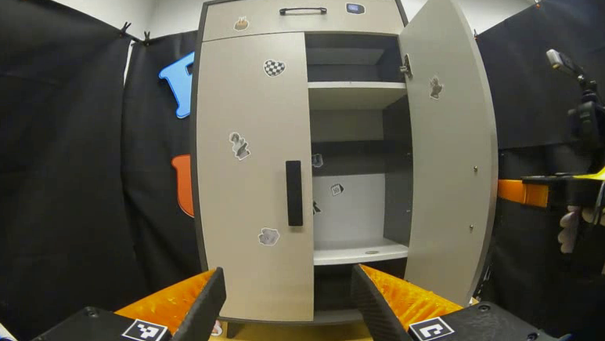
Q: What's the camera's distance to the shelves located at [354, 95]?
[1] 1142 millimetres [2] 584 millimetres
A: [2] 584 millimetres
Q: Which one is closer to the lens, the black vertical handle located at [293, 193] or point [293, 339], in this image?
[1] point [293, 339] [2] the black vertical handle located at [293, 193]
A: [2] the black vertical handle located at [293, 193]
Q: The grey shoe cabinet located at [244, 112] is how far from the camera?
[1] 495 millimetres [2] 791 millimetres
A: [1] 495 millimetres
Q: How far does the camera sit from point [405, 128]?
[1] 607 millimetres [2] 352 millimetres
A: [1] 607 millimetres
